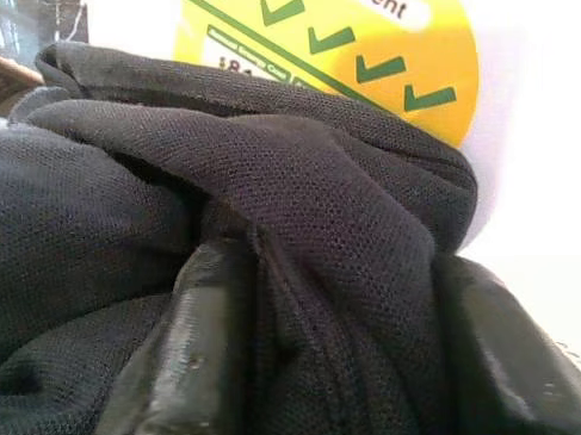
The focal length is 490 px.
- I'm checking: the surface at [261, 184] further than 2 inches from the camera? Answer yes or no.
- yes
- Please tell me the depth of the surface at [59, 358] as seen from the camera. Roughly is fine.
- It's roughly 3 inches from the lens.
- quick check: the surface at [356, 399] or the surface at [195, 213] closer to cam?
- It's the surface at [356, 399].
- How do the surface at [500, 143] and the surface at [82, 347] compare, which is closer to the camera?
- It looks like the surface at [82, 347] is nearer.
